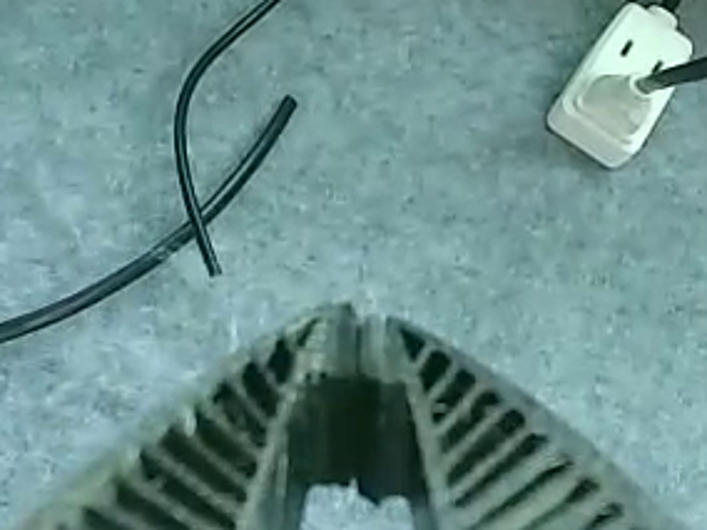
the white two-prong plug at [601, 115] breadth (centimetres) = 2.9
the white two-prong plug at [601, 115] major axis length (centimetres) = 5.3
